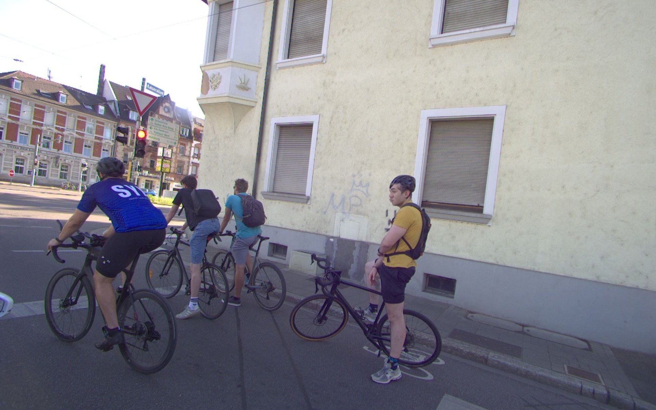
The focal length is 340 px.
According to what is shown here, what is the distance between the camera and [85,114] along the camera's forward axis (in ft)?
165

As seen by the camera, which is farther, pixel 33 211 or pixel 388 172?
pixel 33 211

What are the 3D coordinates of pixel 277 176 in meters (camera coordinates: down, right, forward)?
(-0.97, -1.38, 8.95)

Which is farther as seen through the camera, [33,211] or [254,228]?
[33,211]

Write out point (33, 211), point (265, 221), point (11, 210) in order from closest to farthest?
point (265, 221), point (11, 210), point (33, 211)

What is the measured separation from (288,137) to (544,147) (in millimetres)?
5691

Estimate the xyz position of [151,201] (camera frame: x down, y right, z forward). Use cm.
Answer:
(-11, -156, 295)

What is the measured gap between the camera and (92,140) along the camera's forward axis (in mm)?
51442

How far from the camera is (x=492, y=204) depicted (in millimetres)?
6078

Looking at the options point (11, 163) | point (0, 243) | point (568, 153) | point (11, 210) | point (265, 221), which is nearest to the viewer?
point (265, 221)

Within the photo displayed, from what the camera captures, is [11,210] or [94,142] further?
[94,142]

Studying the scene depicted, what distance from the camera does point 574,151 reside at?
5514mm

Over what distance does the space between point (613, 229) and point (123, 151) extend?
64.4 meters

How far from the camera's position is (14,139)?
44.1m

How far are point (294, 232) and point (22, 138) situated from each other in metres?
55.9

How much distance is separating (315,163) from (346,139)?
3.20 ft

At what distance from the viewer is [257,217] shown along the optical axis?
4.96m

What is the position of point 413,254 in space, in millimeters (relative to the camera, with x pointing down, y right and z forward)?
(375, 821, 3278)

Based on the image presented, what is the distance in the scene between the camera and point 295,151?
28.4 ft

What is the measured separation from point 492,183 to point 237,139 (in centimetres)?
674

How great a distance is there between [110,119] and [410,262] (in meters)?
63.2

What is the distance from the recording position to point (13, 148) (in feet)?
145

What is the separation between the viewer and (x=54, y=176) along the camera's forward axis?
4817 centimetres
